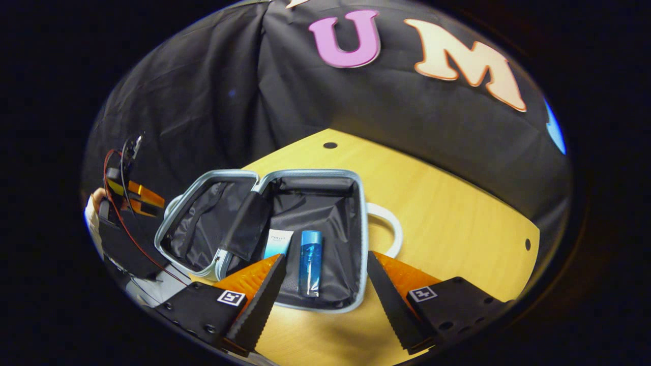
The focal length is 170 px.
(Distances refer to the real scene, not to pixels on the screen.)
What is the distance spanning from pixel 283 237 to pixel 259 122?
791 mm

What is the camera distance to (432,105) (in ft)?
1.113

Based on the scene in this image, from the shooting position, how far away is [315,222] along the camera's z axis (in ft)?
1.110

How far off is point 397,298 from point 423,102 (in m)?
0.522

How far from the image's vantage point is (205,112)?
0.564 metres

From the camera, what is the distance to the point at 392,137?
517 millimetres

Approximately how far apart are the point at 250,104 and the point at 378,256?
935 mm

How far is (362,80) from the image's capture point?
42.2 centimetres

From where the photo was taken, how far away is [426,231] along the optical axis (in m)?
0.300

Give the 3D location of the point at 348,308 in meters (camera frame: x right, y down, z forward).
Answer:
(0.030, 0.177, 0.154)

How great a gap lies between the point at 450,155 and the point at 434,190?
0.155 m

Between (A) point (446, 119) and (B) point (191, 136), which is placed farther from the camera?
(B) point (191, 136)

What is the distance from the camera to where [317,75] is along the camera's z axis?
509 millimetres

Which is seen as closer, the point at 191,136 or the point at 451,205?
the point at 451,205

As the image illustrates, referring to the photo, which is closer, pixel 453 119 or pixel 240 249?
pixel 240 249

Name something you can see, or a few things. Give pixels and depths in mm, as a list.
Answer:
- white-and-blue tube (278, 244): 293 mm
- blue bottle (310, 262): 251 mm
- wooden table (448, 218): 310 mm
- light blue suitcase (362, 224): 266 mm

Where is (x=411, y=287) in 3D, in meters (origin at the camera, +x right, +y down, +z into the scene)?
(0.054, 0.071, 0.074)

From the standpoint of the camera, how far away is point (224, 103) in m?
0.591
